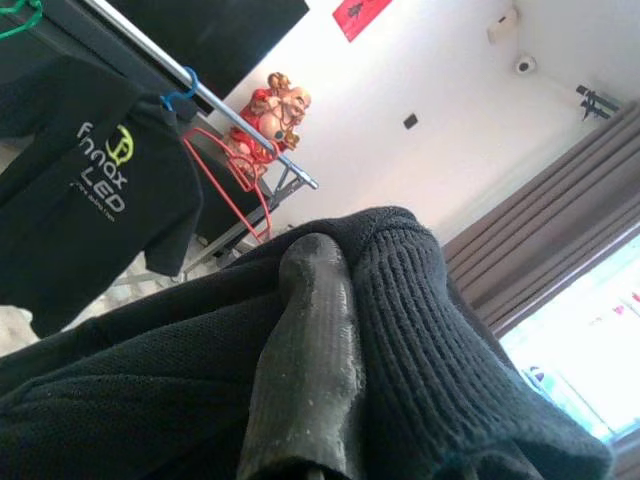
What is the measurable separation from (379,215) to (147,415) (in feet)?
0.221

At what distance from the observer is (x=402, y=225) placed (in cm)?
8.9

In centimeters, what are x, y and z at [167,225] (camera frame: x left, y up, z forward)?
(30.6, 3.3, 80.5)

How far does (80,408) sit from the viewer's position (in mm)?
87

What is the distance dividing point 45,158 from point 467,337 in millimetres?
903

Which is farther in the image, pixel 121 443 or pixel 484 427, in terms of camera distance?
pixel 121 443

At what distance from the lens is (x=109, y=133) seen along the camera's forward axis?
75.2cm

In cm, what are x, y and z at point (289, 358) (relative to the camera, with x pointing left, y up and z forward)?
(0.5, -1.8, 6.1)

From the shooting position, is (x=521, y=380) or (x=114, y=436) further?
(x=114, y=436)

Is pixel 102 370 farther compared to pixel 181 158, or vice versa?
pixel 181 158

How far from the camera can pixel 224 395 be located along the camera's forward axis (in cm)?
8.8

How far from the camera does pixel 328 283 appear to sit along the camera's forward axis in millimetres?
75

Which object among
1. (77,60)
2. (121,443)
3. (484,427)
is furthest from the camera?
(77,60)

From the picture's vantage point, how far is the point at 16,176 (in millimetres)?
766

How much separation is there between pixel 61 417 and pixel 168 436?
24 millimetres

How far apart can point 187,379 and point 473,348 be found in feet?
0.202

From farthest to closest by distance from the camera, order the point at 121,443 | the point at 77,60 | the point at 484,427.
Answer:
the point at 77,60 > the point at 121,443 > the point at 484,427

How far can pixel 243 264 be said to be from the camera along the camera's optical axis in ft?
0.386

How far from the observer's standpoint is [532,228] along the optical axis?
81.15 inches

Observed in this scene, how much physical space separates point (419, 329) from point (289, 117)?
1.717 metres

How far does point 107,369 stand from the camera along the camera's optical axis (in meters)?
0.094

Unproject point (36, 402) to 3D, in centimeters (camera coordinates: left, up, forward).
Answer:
(6.4, -3.6, 9.0)

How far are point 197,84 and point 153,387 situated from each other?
76.0 cm
